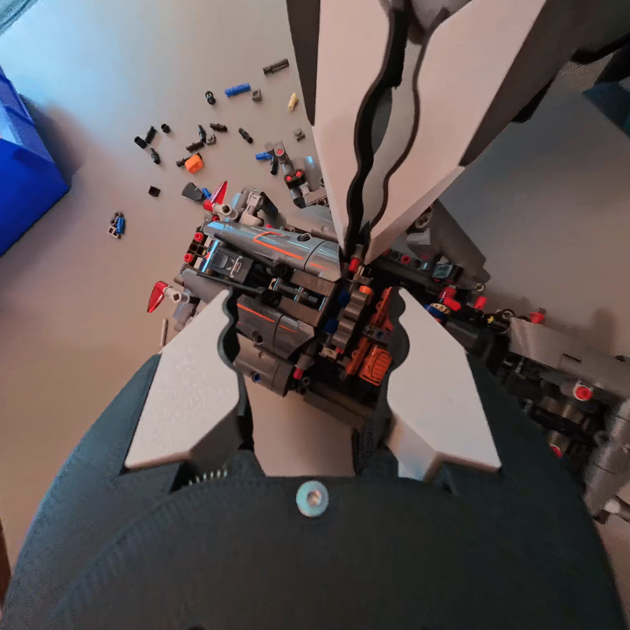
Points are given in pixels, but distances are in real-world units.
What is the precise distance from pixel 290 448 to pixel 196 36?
399 mm

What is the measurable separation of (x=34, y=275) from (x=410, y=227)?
367 millimetres

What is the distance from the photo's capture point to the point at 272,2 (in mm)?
251

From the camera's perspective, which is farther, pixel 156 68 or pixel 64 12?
pixel 64 12

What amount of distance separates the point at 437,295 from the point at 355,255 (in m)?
0.05

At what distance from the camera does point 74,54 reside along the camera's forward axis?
30.8 centimetres

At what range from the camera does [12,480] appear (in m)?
0.24

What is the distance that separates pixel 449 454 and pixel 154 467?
0.07m

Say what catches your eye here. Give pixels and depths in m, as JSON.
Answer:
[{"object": "blue bin", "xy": [20, 170], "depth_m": 0.239}, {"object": "grey gear", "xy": [352, 313], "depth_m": 0.139}]

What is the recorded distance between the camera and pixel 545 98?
18.4cm

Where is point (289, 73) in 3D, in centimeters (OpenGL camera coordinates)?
(-2.3, 21.5, -23.6)

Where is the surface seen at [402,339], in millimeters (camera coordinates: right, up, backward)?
(32, -9, -97)

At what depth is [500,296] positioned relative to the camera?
0.571ft

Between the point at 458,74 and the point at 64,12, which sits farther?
the point at 64,12

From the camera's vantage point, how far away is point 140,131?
268 mm

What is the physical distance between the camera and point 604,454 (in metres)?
0.12

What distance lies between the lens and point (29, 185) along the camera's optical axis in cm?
25.2

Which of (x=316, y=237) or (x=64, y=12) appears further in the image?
(x=64, y=12)
